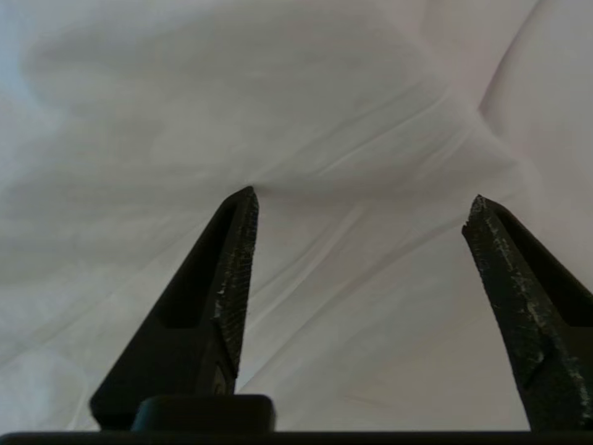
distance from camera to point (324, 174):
11.4 cm.
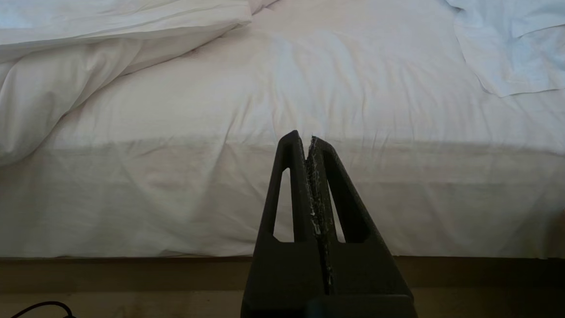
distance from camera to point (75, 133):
40.4 cm.
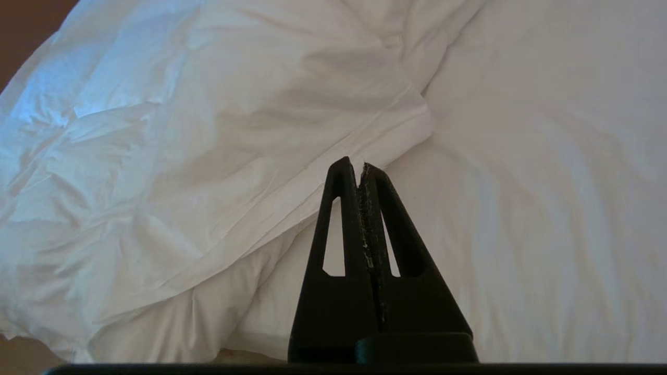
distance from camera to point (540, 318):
31.2 cm.
